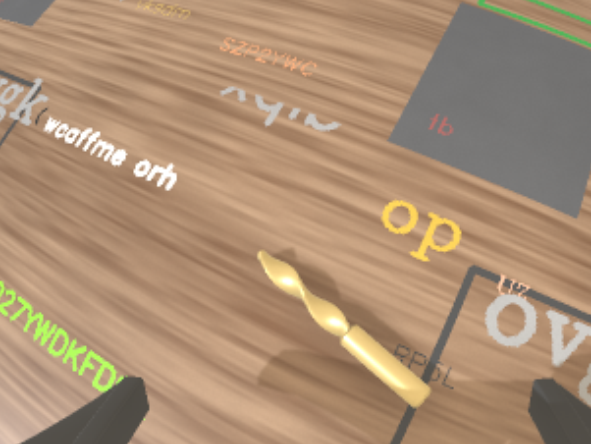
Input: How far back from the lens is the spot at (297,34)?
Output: Estimated at 20.0 cm.
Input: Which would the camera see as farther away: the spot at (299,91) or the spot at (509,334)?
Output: The spot at (299,91), by depth.
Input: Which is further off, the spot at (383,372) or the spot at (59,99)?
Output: The spot at (59,99) is further.
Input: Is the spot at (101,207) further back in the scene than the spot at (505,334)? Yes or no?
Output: Yes
